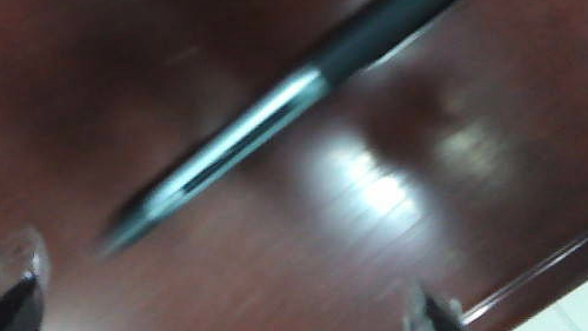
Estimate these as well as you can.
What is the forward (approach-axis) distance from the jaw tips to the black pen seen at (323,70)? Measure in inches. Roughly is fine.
3
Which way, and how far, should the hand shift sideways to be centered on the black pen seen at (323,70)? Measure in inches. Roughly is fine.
right by 1
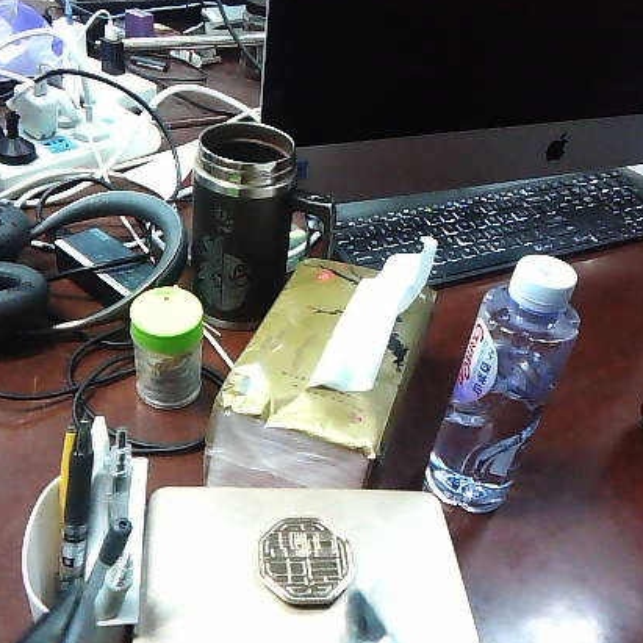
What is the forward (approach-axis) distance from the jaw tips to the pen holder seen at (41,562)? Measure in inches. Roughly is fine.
6
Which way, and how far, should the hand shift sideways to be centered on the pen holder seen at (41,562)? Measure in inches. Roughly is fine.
left by 4
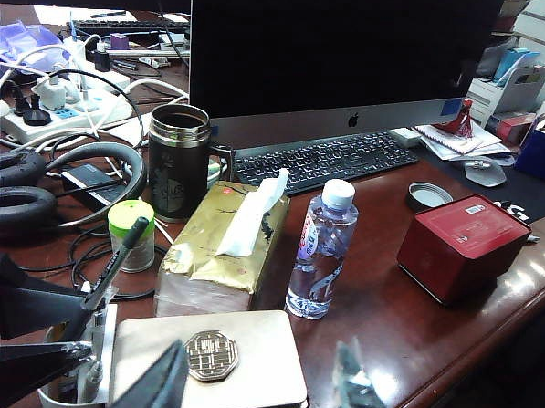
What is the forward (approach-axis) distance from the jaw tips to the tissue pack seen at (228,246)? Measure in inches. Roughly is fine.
11
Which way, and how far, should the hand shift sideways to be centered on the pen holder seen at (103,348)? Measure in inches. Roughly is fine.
left by 6
